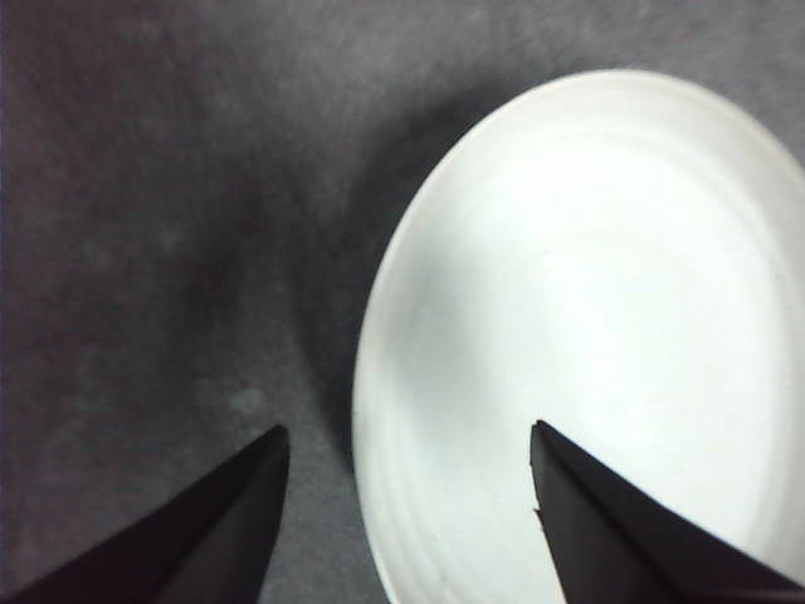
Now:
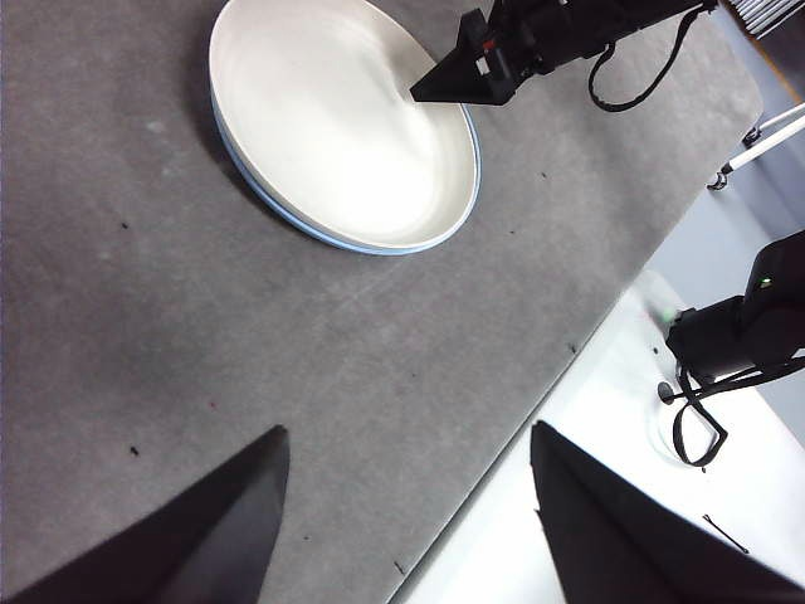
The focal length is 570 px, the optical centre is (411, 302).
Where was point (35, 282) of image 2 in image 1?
out of view
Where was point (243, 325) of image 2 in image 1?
out of view
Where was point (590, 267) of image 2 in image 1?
out of view
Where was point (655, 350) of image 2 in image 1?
out of view
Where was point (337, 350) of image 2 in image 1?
out of view
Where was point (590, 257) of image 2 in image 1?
out of view
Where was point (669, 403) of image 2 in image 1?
out of view
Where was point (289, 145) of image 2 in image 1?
[498, 434]
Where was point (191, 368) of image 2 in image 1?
out of view
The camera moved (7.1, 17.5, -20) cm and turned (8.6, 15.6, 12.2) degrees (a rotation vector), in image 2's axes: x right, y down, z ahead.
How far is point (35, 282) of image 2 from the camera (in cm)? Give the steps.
In image 1: out of view, so can't triangulate
Estimated depth ≈ 28.4 cm
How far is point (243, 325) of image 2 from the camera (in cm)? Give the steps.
In image 1: out of view, so can't triangulate
Estimated depth ≈ 33.1 cm
